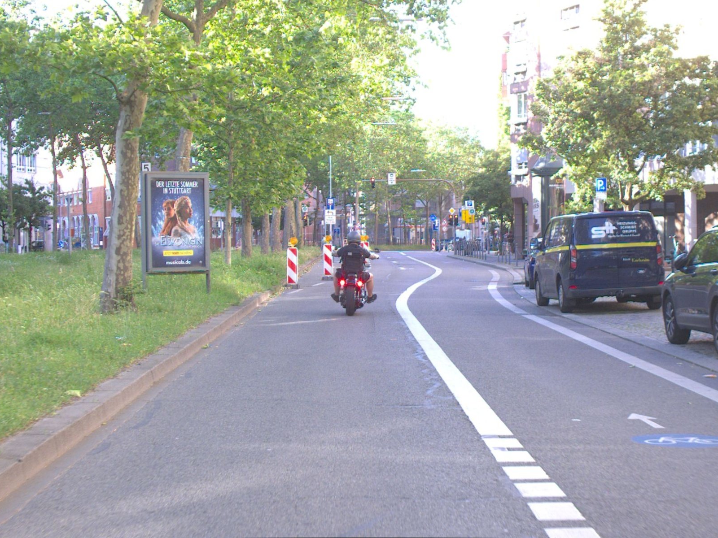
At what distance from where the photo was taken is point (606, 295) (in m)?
29.3

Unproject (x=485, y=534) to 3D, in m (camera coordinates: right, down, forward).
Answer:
(0.64, 1.33, 7.76)

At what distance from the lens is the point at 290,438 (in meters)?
11.4

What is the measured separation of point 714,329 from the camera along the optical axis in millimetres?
19629

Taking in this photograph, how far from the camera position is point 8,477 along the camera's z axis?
8639 millimetres

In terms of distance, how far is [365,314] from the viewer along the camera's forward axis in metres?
28.3

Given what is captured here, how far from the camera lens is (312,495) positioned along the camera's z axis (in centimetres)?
885

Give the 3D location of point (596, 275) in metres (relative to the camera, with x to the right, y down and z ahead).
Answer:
(4.52, 0.13, 29.34)

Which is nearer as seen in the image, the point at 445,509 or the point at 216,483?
the point at 445,509

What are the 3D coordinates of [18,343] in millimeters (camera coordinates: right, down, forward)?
(-3664, 796, 16527)

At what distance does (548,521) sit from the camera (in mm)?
8064

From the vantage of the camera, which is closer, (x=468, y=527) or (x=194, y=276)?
(x=468, y=527)

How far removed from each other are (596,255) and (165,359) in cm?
1445

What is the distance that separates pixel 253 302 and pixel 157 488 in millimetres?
20422

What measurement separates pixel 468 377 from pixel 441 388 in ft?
3.84

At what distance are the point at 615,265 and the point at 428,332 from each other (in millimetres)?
6866

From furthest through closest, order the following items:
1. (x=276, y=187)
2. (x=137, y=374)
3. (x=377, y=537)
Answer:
(x=276, y=187)
(x=137, y=374)
(x=377, y=537)

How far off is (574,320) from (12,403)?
1762 cm

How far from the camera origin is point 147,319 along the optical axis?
20.8 metres

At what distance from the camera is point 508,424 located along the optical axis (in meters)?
12.2

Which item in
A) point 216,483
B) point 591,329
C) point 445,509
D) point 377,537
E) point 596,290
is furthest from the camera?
point 596,290

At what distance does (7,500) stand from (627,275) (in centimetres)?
2189

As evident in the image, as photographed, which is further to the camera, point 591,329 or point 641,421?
point 591,329
